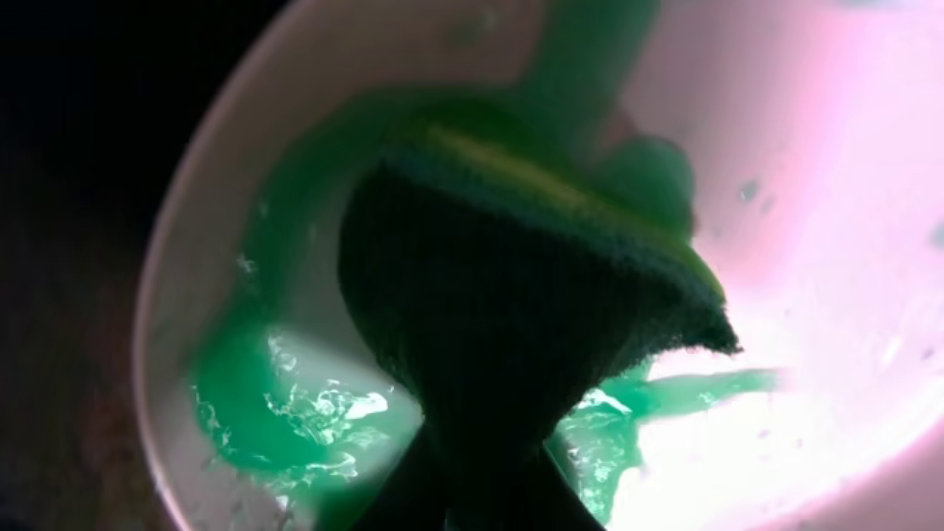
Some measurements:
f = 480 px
Question: How much approach distance remains between the fingertips and the plate at (826, 177)?
Answer: Around 0.7 inches forward.

Question: L/R offset to the plate at (826, 177) from the tips?
Answer: Estimate: 2.6 inches right.

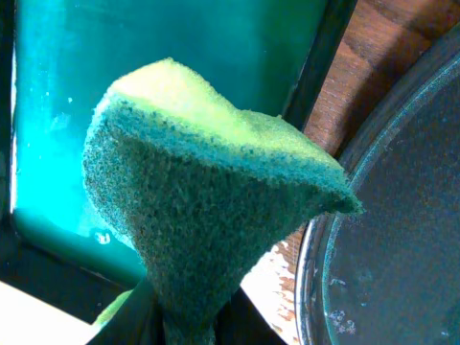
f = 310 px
Question: L/R offset to the sponge at (206, 192) from the tips?
Answer: Estimate: 0.2 inches right.

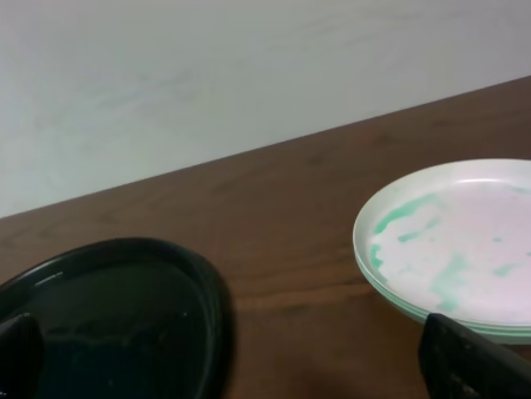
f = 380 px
Question: L/R offset to the top plate at (487, 249) from the tips?
Answer: Estimate: 7.8 inches right.

